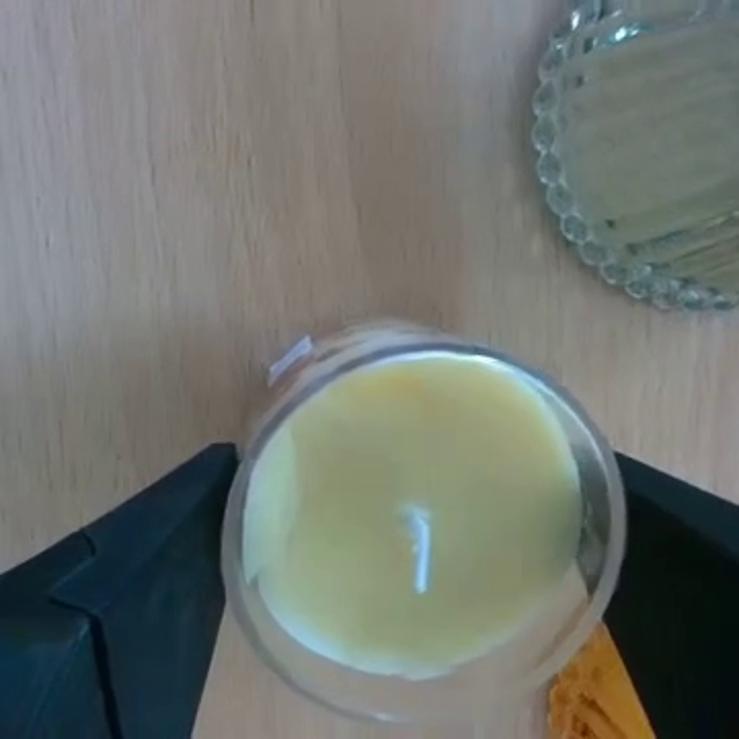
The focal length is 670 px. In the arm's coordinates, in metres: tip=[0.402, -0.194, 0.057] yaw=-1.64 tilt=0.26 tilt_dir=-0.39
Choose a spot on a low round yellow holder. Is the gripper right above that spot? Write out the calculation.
Low round yellow holder: pixel (417, 522)
Where the gripper would land: (418, 477)
Offset right in the image ≈ -0.003 m
Offset up in the image ≈ -0.001 m
Image right, in the arm's axes = (cos(yaw), sin(yaw)) = (cos(-1.64), sin(-1.64)) = (-0.069, -0.998)
Image up, in the arm's axes = (-sin(yaw), cos(yaw)) = (0.998, -0.069)
Move = offset right × image right + offset up × image up = -0.003 × (-0.069, -0.998) + (-0.001) × (0.998, -0.069) = (-0.001, 0.003) m
New position = tip + move = (0.402, -0.194) + (-0.001, 0.003) = (0.401, -0.191) m
Length of the move = √((-0.001)² + 0.003²) = 0.003 m
Lined up (within 0.02 m)? 0.003 < 0.02, so yes
